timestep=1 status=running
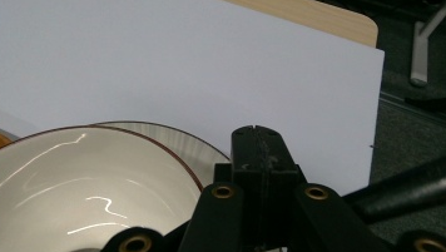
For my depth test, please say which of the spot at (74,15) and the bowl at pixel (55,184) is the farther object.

spot at (74,15)

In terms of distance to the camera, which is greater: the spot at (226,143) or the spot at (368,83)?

spot at (368,83)

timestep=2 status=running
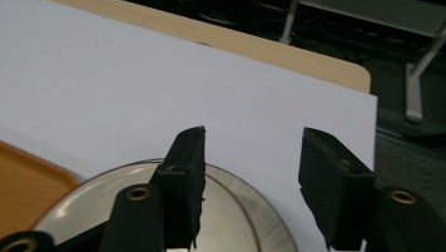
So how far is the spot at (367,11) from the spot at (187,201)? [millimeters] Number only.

1666

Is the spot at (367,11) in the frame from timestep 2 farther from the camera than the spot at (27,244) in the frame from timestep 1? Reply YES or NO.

YES

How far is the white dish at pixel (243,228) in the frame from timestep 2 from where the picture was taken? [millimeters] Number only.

144

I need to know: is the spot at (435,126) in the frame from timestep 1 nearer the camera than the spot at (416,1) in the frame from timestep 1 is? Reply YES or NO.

YES

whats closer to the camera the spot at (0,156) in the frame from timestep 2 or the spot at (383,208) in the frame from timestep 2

spot at (383,208) in the frame from timestep 2

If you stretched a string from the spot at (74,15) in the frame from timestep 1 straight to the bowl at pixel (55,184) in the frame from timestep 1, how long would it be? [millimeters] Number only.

225

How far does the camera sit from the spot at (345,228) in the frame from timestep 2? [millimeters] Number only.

72

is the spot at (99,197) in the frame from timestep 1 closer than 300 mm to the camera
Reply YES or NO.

YES

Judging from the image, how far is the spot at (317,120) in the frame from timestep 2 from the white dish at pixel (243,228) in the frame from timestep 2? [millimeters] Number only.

189

